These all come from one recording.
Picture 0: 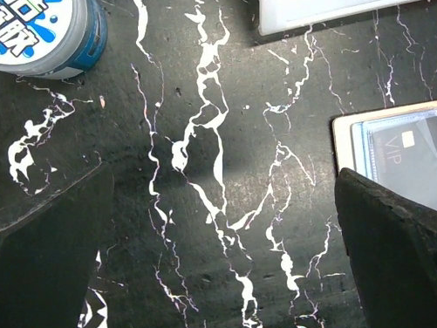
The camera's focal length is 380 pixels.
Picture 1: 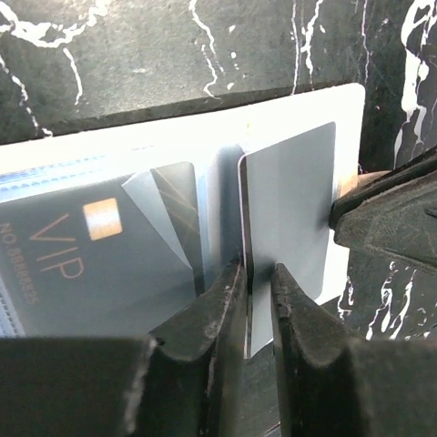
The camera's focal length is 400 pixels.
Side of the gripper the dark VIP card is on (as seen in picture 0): right
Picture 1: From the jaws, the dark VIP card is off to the left as seen in the photo.
